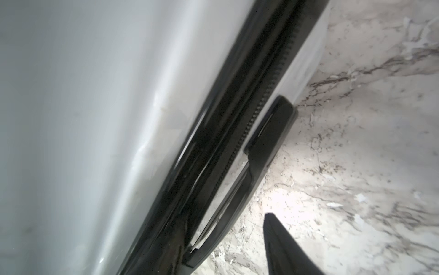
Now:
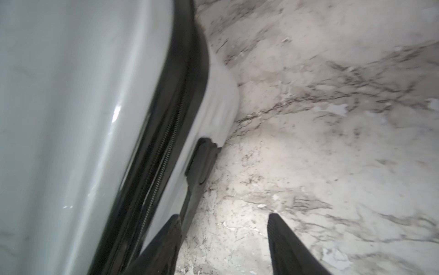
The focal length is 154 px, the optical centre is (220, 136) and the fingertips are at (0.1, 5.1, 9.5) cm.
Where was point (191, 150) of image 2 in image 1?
[266, 112]
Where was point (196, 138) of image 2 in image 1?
[277, 95]
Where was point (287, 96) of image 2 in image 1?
[418, 46]
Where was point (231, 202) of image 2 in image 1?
[285, 192]
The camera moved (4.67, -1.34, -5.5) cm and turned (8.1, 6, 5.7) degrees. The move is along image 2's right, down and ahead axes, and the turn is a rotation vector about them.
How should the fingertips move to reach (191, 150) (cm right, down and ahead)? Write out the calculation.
Same point in image 1: (266, 112)
Lens distortion: small
With the camera's turn undone = (266, 112) rotated by (-8.1, -6, -5.7) degrees = (247, 131)
Parallax in x = 247 - 191 = 56 px
Pixels from centre = 247 - 220 = 27 px
Depth = (focal length * move right - pixels from centre * move ahead) / parallax = (154 * 4.67 - 27 * (-5.5)) / 56 = (719.18 - (-148.5)) / 56 = 867.68 / 56 = 15.5 cm
Right of the camera = (x - centre x) * depth / focal length = (191 - 220) * 15.5 / 154 = -2.9 cm
Down from the camera = (y - centre y) * depth / focal length = (150 - 136) * 15.5 / 154 = 1.4 cm
From the fingertips = (right, down, depth) - fingertips = (-2.9, 1.4, 15.5) - (0.1, 5.1, 9.5) = (-3.0, -3.7, 6.0) cm
If I closed now, would that point be between the fingertips? no
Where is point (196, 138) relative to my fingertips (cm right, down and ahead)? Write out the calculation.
Same point in image 1: (277, 95)
Lens distortion: small
With the camera's turn undone = (277, 95) rotated by (-8.1, -6, -5.7) degrees = (255, 114)
Parallax in x = 255 - 196 = 59 px
Pixels from centre = 255 - 220 = 35 px
Depth = (focal length * move right - pixels from centre * move ahead) / parallax = (154 * 4.67 - 35 * (-5.5)) / 59 = (719.18 - (-192.5)) / 59 = 911.68 / 59 = 15.5 cm
Right of the camera = (x - centre x) * depth / focal length = (196 - 220) * 15.5 / 154 = -2.4 cm
Down from the camera = (y - centre y) * depth / focal length = (138 - 136) * 15.5 / 154 = 0.2 cm
From the fingertips = (right, down, depth) - fingertips = (-2.4, 0.2, 15.5) - (0.1, 5.1, 9.5) = (-2.5, -4.9, 6.0) cm
If I closed now, would that point be between the fingertips? no
